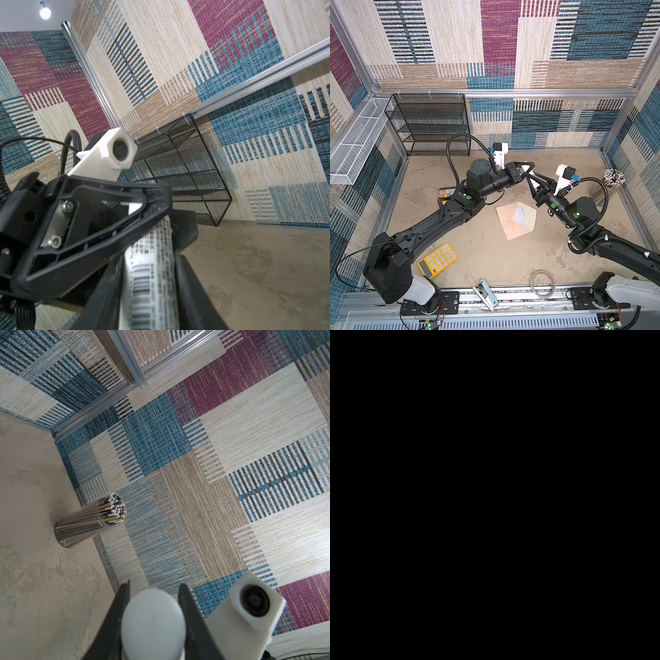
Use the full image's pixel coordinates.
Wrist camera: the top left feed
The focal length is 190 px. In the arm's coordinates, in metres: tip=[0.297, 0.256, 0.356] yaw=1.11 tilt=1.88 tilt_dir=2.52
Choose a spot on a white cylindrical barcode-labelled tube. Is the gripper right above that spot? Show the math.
White cylindrical barcode-labelled tube: pixel (152, 271)
Where the gripper would land: (147, 269)
Error right in the image ~ 0.005 m
Error up in the image ~ -0.013 m
Image right, in the arm's axes = (cos(yaw), sin(yaw)) = (cos(1.11), sin(1.11)) = (0.445, 0.896)
Image up, in the arm's axes = (-sin(yaw), cos(yaw)) = (-0.896, 0.445)
Move = error right * image right + error up * image up = 0.005 * (0.445, 0.896) + (-0.013) * (-0.896, 0.445) = (0.014, -0.001) m
New position = tip + move = (0.297, 0.256) + (0.014, -0.001) = (0.311, 0.255) m
Distance to move = sqrt(0.014**2 + (-0.001)**2) = 0.014 m
Lined up (within 0.02 m)? 0.014 < 0.02, so yes
